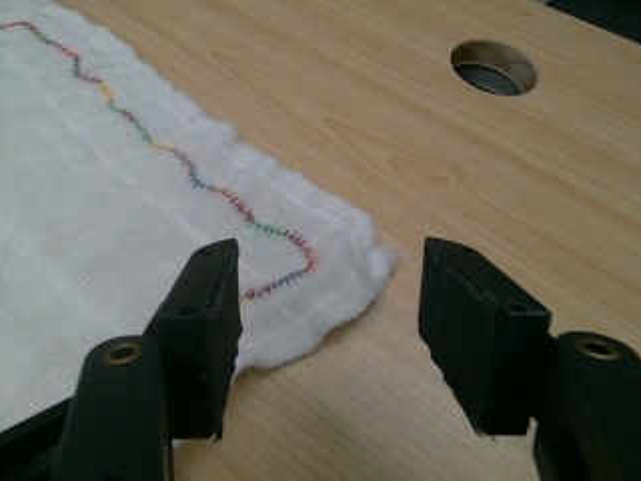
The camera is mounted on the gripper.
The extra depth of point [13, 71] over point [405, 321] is 4.4 cm.
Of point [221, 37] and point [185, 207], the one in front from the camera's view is point [185, 207].
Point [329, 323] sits 16.1 cm from the camera.
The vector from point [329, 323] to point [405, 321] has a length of 2.9 cm.
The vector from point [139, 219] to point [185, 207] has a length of 1.9 cm.
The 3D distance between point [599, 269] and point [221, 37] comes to 22.1 cm.
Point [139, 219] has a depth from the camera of 17.3 cm.
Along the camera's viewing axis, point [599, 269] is 18.9 cm out.
